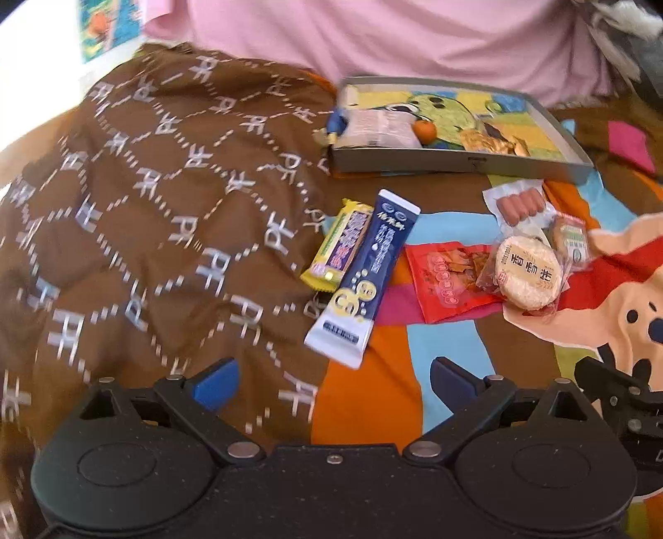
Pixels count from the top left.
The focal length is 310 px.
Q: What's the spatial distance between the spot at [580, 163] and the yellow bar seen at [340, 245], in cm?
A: 33.3
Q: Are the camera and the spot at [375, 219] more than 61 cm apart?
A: Nope
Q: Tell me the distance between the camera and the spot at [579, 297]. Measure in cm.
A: 24.6
